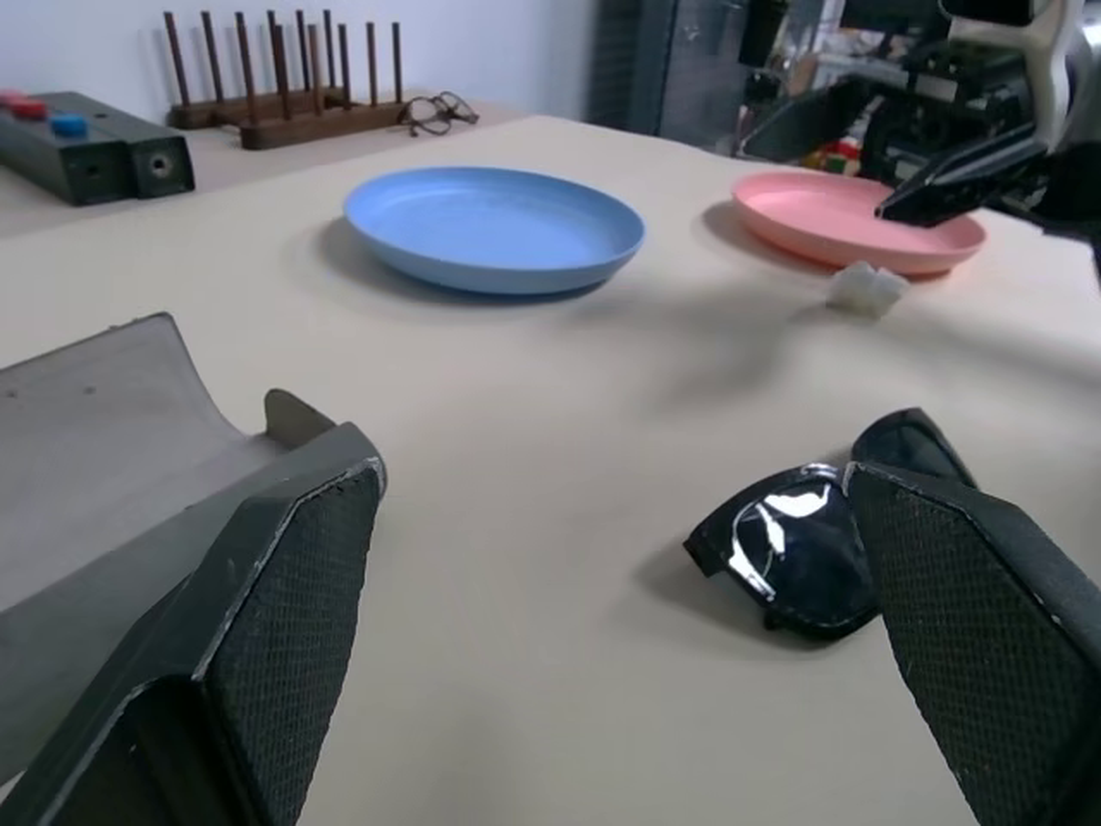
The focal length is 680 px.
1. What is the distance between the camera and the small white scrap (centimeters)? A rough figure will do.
40 centimeters
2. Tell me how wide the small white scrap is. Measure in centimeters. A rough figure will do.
4 centimeters
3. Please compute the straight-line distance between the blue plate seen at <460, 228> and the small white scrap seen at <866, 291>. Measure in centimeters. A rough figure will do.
26 centimeters
